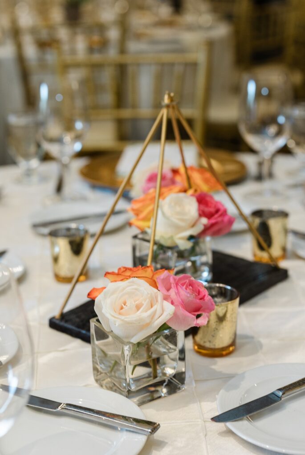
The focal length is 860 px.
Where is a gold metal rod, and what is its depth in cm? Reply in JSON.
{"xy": [112, 209], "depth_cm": 105.1}
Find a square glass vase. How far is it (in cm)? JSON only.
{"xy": [138, 364], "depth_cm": 93.2}
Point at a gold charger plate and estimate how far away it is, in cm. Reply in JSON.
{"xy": [111, 179], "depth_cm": 160.7}
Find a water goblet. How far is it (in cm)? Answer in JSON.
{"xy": [264, 117], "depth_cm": 158.1}
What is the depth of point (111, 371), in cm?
94.9
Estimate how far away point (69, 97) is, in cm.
162.3
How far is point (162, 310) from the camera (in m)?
0.905
